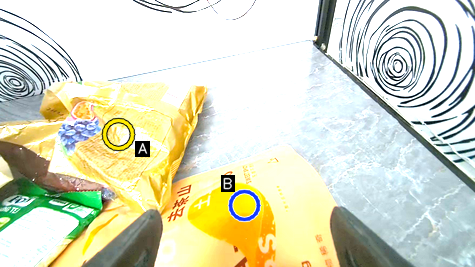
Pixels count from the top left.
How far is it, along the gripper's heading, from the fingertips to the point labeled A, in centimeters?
11.5

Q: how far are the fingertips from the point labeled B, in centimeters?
5.9

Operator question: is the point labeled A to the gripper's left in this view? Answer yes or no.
Yes.

